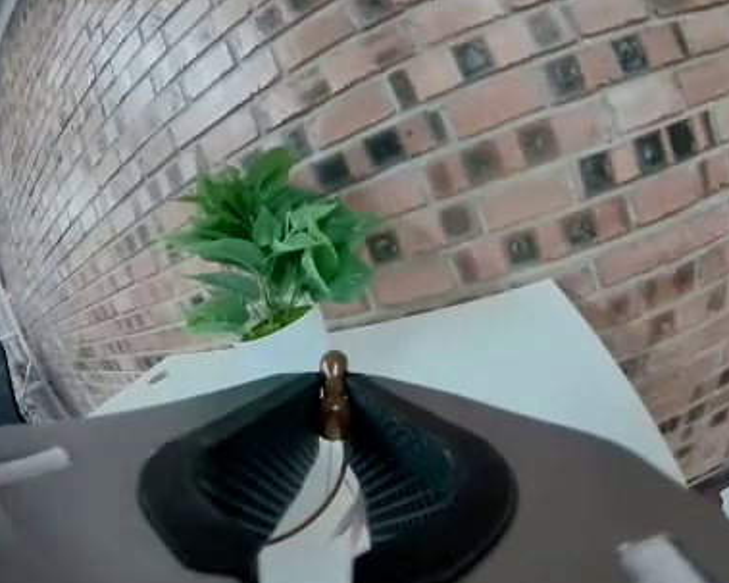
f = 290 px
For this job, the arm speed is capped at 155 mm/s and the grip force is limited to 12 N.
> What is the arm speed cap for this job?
The arm speed is capped at 155 mm/s.
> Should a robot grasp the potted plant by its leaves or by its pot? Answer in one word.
Pot
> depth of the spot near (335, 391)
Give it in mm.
109 millimetres.
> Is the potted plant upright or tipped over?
Upright
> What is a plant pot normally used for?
Holding a growing or decorative plant
